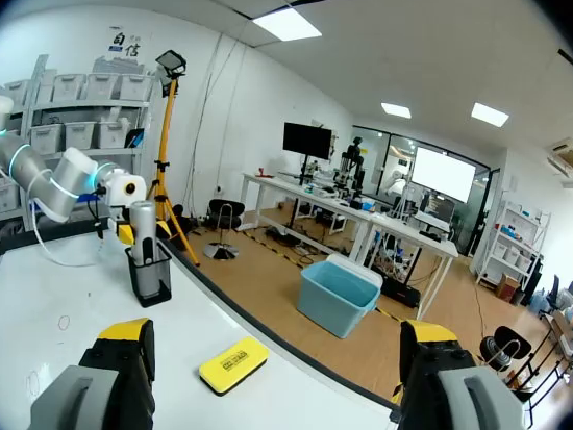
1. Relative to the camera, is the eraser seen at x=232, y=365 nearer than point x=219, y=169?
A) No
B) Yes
B)
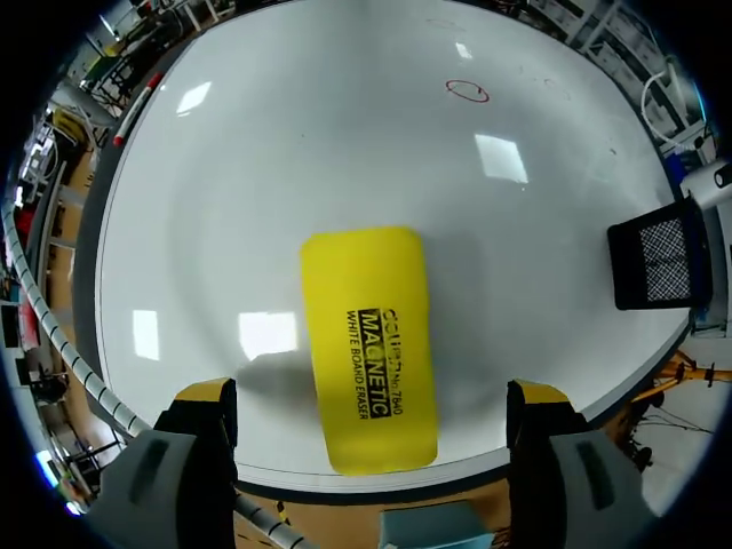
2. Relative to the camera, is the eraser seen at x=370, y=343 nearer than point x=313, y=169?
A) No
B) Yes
B)
